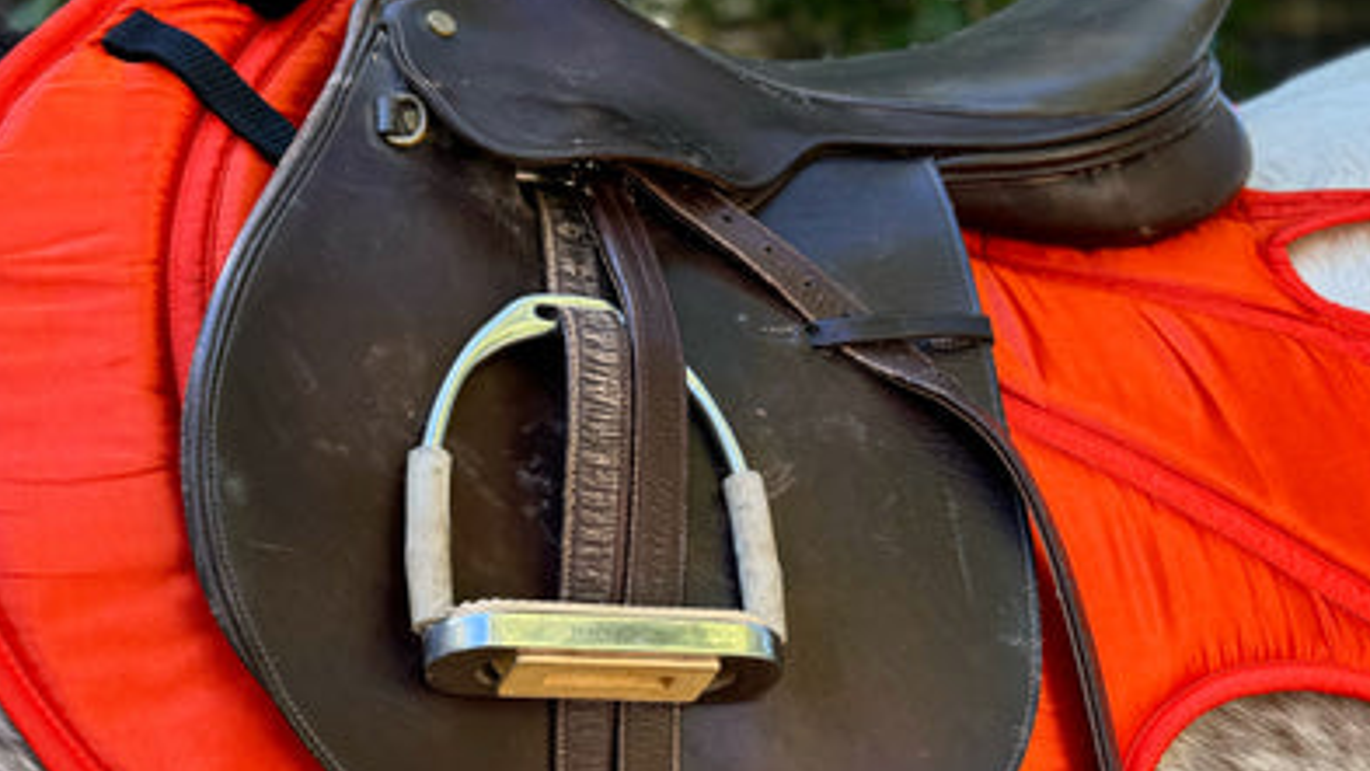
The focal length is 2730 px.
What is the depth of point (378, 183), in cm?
119.7
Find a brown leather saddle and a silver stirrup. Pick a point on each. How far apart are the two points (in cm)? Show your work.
Brown leather saddle: pixel (667, 465), depth ≈ 116.3 cm
Silver stirrup: pixel (587, 626), depth ≈ 110.1 cm
Difference across the image ≈ 7.0 cm
Depth difference = 116.3 - 110.1 = 6.2 cm
Straight-line distance = √(difference across the image² + depth difference²) = √(7.0² + 6.2²) = 9.4 cm
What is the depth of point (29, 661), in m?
1.116
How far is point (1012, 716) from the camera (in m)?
1.230
